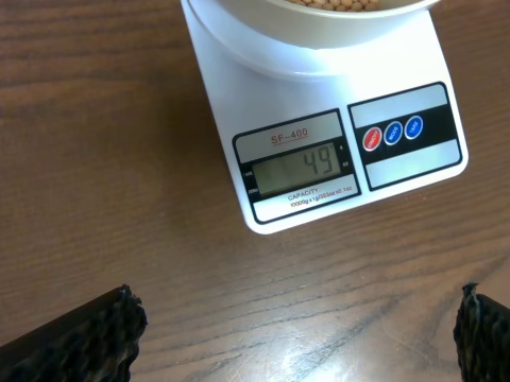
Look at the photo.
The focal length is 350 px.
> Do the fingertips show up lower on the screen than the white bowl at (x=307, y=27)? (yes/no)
Yes.
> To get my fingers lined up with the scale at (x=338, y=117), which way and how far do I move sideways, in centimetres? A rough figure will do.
2 centimetres right.
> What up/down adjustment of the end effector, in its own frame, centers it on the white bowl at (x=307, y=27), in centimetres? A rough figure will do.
7 centimetres up.
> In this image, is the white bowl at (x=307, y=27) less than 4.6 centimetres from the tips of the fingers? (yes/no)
No.
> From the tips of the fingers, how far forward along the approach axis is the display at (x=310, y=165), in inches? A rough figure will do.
5 inches.
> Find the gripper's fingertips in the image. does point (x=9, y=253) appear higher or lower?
Higher.
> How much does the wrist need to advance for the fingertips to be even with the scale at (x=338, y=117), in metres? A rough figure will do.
0.14 metres.
